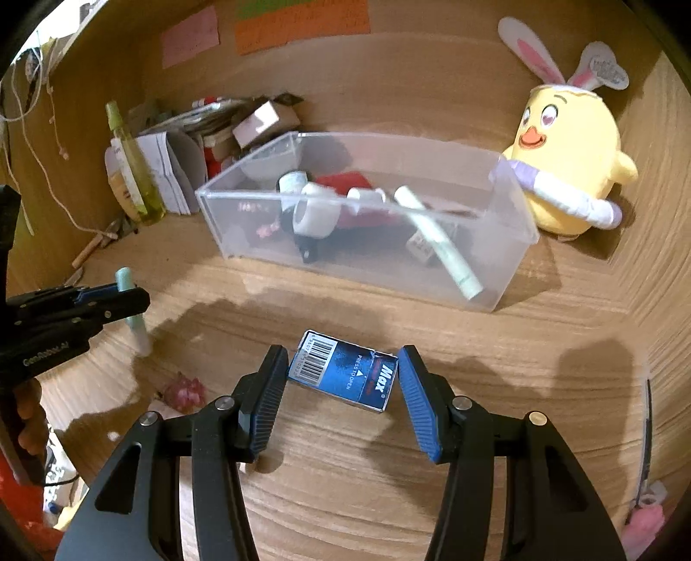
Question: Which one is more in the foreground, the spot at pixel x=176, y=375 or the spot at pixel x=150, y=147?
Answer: The spot at pixel x=176, y=375 is the nearer one.

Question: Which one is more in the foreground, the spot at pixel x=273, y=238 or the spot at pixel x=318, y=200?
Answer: The spot at pixel x=318, y=200 is the nearer one.

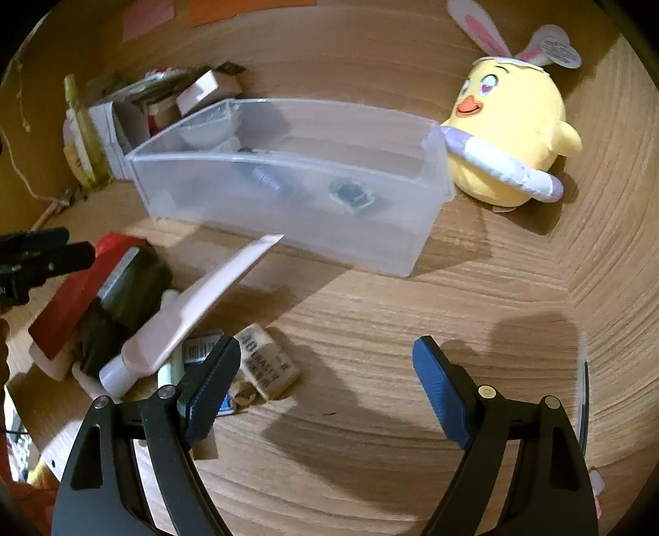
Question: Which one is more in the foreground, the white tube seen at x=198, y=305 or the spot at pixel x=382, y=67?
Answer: The white tube seen at x=198, y=305 is the nearer one.

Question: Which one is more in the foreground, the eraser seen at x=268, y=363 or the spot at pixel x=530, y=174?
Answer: The eraser seen at x=268, y=363 is the nearer one.

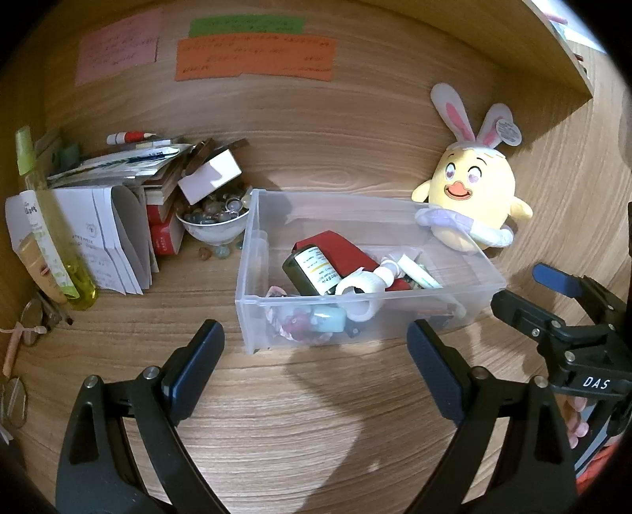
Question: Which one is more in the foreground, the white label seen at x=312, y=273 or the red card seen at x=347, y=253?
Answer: The white label is the nearer one.

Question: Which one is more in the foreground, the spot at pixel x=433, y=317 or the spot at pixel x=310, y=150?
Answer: The spot at pixel x=433, y=317 is the nearer one.

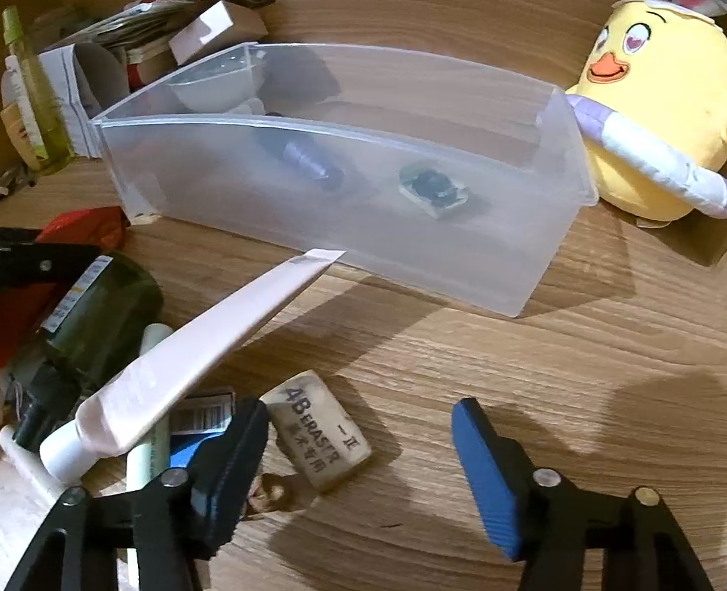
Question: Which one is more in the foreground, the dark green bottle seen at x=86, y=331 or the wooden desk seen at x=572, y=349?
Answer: The dark green bottle is the nearer one.

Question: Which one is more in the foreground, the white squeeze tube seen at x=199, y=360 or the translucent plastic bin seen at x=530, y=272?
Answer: The white squeeze tube is the nearer one.

